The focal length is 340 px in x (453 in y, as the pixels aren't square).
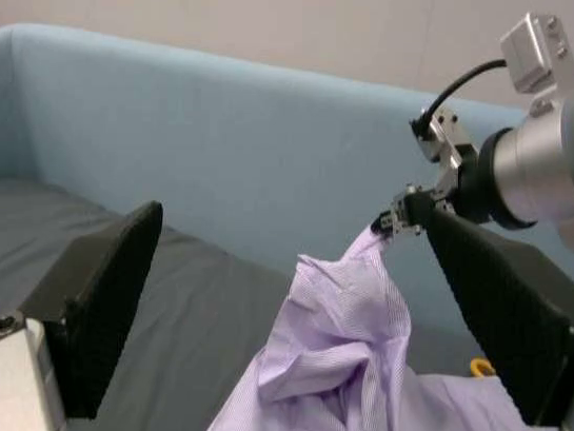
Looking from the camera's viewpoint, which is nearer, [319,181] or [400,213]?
[400,213]

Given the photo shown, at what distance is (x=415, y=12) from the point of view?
2.720ft

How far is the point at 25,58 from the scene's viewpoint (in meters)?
0.992

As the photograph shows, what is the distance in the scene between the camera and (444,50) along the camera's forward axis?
32.60 inches

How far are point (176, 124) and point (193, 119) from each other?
0.173 ft

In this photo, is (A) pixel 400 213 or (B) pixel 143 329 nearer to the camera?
(A) pixel 400 213

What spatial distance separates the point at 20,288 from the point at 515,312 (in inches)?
25.97

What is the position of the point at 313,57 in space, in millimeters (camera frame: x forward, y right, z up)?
(907, 67, 311)

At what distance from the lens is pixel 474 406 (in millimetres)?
475

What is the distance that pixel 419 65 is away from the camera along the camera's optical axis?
33.37 inches

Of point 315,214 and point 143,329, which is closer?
point 143,329

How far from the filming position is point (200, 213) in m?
0.911

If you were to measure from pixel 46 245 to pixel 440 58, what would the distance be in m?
0.915

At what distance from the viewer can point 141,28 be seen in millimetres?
1020

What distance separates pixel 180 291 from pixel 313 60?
566 millimetres

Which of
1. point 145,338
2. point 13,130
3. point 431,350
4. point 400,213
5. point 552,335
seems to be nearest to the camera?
point 552,335

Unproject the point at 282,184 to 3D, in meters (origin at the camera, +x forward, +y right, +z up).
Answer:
(0.837, -0.013, 0.056)

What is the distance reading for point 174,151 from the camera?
2.964 ft

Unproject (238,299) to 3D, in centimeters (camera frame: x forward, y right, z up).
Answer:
(64.9, -9.4, -12.0)

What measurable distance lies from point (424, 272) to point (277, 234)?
0.343 meters

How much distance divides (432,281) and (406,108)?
0.951 ft

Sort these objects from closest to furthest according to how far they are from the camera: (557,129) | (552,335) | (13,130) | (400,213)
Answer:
(552,335) → (557,129) → (400,213) → (13,130)

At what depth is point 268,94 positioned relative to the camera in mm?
815
